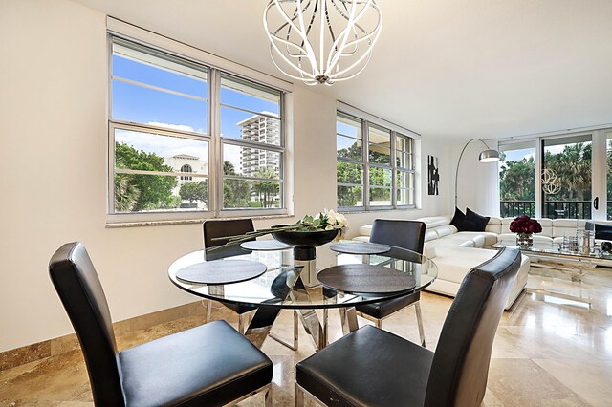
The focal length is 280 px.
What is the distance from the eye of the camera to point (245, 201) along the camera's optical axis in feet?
9.80

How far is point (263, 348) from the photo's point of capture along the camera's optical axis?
6.50 ft

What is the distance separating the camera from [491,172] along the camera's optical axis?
237 inches

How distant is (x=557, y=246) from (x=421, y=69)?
264 cm

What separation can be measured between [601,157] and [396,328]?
557 centimetres

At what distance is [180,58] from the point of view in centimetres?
255

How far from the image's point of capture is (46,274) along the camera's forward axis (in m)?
1.88

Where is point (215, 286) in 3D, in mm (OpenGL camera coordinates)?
(-376, -344, -1146)

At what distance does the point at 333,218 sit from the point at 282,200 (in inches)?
73.3

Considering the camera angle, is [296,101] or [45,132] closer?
[45,132]

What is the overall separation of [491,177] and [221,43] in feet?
19.8

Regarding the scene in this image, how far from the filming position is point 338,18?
2102 mm

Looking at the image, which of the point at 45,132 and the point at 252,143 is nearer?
the point at 45,132

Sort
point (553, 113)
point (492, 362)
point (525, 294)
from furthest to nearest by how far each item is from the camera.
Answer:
point (553, 113) > point (525, 294) > point (492, 362)

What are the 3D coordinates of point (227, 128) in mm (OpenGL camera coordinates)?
(-817, 777, -2854)

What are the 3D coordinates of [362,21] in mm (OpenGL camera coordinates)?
(436, 1395, -2109)

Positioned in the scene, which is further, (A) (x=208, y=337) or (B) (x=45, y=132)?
(B) (x=45, y=132)

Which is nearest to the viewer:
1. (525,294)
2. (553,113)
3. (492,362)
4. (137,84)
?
(492,362)

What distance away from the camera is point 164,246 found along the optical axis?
2.36 meters

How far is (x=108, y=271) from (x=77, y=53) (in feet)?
5.24

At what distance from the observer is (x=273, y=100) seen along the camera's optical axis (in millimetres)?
3299

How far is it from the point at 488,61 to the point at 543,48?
0.42 metres

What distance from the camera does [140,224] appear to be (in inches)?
87.4
